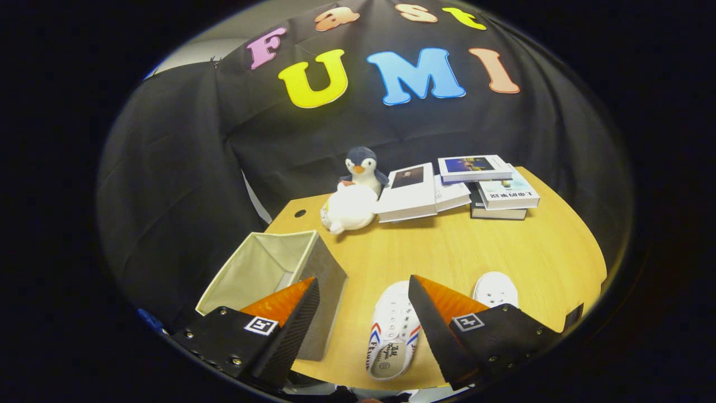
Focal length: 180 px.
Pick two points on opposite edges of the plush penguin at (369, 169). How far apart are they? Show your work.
Real span: about 15.6 cm
Edges: (345, 160), (387, 177)
Apparent span = sqrt((387 - 345)^2 + (177 - 160)^2) = 45 px
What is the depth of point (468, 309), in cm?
7.8
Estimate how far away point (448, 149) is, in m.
0.69
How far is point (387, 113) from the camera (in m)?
0.66
